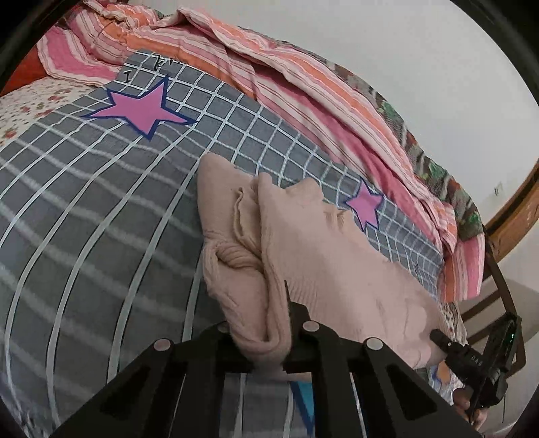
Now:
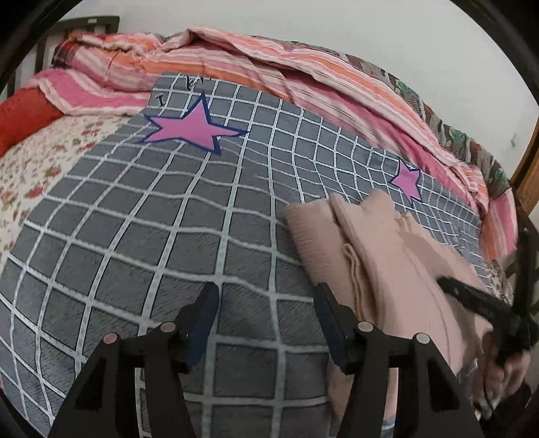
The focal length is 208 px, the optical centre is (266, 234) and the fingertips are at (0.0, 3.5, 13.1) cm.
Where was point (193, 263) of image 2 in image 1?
[68, 245]
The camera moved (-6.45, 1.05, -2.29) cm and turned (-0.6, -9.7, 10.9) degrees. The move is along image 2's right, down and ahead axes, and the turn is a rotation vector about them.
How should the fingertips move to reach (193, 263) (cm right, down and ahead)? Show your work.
Match in image 1: (68, 245)
Lens distortion: too large to triangulate
Depth by eye: about 13.8 cm
Right of the camera: about -5.1 cm
Down from the camera: about 2.0 cm
From the fingertips = (right, down, depth) - fingertips = (-5.1, 2.0, 13.8) - (0.0, 3.5, 13.1) = (-5.1, -1.5, 0.7) cm
Would closing now pinch that exact spot? no
